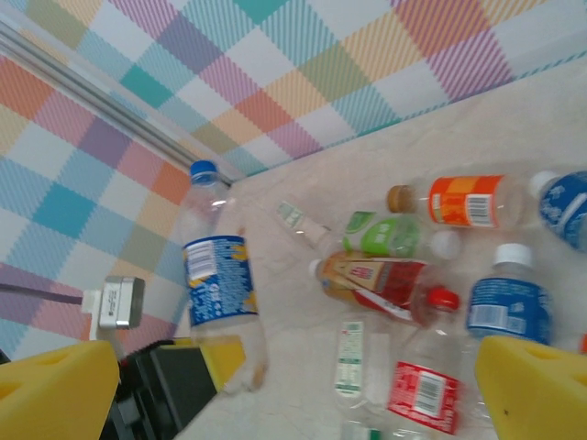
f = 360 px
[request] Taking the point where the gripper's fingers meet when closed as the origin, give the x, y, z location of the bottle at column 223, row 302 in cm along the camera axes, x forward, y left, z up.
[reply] (21.6, 5.8, -3.5)
